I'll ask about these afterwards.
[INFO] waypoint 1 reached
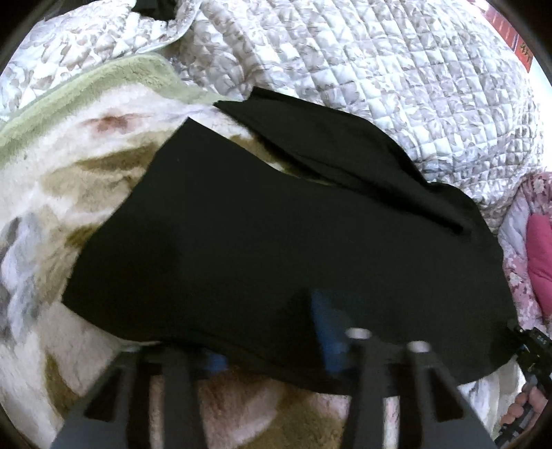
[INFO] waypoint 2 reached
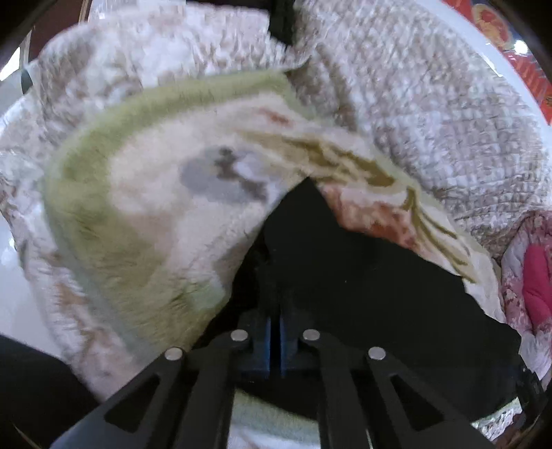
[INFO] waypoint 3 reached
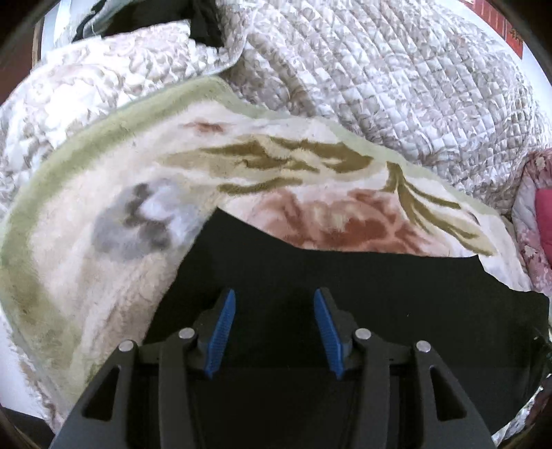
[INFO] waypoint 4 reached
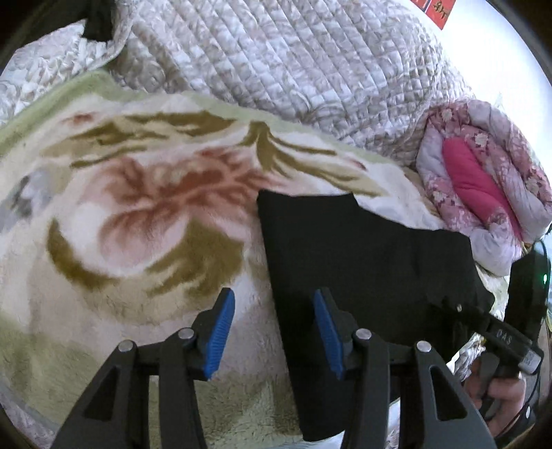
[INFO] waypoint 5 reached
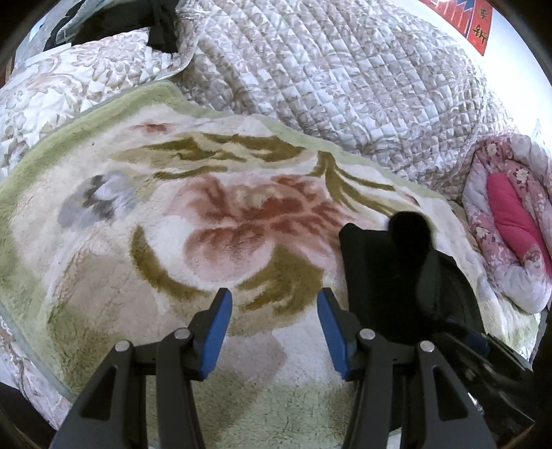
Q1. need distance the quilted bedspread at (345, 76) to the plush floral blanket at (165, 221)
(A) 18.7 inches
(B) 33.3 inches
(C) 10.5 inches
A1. (A)

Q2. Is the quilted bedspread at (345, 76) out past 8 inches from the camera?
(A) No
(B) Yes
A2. (B)

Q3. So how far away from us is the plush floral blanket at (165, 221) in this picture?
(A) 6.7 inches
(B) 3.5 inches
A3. (A)

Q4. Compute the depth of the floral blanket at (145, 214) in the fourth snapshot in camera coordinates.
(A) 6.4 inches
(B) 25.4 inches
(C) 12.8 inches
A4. (A)

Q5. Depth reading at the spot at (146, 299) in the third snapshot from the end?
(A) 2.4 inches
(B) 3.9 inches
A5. (B)

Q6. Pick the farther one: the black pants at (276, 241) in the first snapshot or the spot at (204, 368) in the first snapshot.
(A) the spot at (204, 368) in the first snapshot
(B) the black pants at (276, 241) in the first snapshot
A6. (B)

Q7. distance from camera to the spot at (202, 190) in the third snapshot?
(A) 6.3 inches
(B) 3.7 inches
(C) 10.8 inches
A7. (A)

